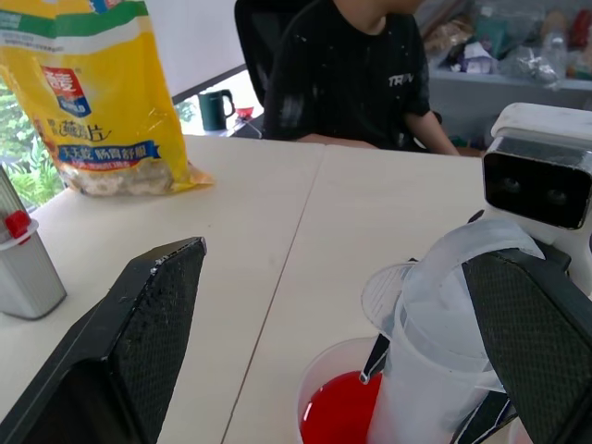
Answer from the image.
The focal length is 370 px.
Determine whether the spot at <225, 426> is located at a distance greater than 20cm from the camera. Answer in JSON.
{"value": true}
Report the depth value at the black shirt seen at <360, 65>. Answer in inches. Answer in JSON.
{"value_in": 34.0}
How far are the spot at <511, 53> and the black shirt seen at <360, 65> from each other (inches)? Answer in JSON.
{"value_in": 35.4}
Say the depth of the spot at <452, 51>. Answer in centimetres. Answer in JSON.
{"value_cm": 139.2}
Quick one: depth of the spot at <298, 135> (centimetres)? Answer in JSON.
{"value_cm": 88.2}
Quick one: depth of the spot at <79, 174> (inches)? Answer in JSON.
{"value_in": 19.3}
